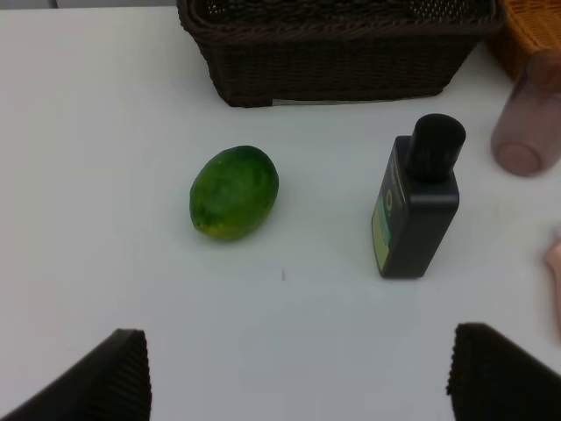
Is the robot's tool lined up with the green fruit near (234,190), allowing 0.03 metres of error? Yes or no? No
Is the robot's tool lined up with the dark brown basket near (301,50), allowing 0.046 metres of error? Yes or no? Yes
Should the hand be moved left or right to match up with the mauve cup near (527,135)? Right
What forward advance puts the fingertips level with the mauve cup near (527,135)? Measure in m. About 0.351 metres
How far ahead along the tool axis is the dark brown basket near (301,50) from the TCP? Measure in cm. About 37.9 centimetres
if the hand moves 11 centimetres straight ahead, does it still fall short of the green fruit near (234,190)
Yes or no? Yes
